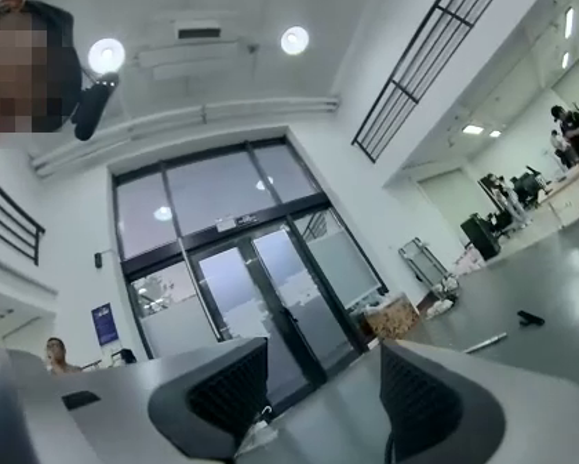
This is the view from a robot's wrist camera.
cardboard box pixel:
(393,319)
